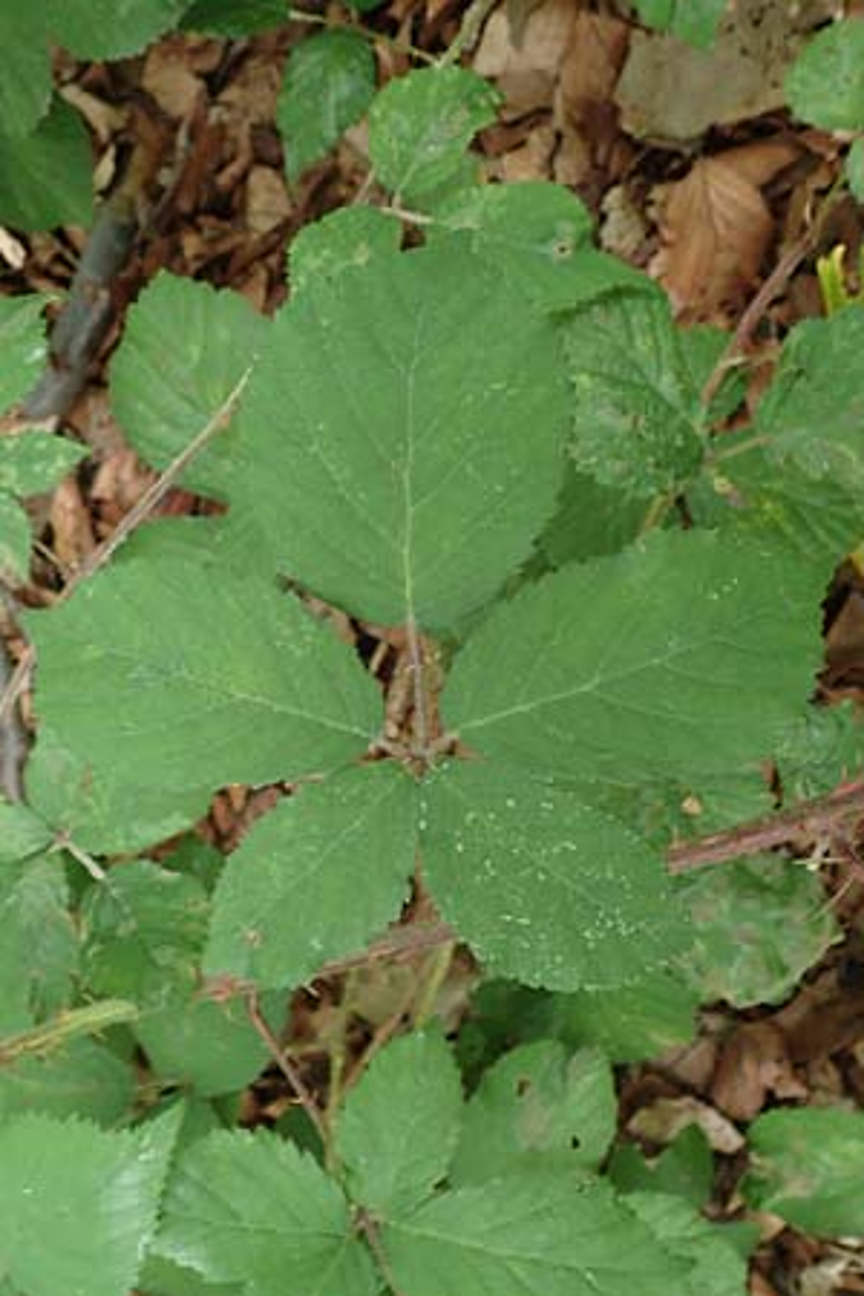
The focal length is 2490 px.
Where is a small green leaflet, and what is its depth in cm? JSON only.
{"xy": [404, 436], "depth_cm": 52.5}
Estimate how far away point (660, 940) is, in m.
0.539
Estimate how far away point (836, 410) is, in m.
0.637
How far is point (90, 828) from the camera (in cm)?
70.3
